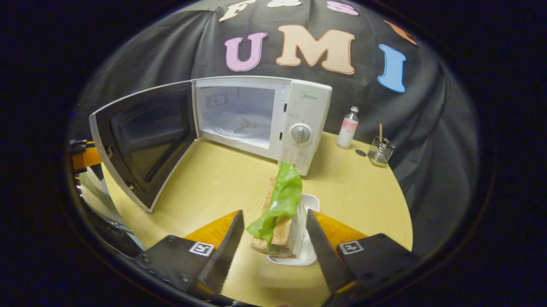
Find the distance between point (x=194, y=220) and the camera. -> 21 cm, roughly.
Please report the distance between the lens and the round pale wooden table seen at (x=213, y=183). -> It's about 31 cm away.
How long would a straight line from point (x=210, y=118) to the round pale wooden table seen at (x=213, y=183) be? -> ~28 cm
Distance of point (x=273, y=70) from the lens? -> That's 56 cm.
Estimate how far point (x=273, y=70) lies from point (x=376, y=229) in the physical scene. -> Best guess: 80 cm.
depth of point (x=210, y=118) -> Around 43 cm.
Estimate the camera's range to point (x=360, y=96). -> 47 cm from the camera.
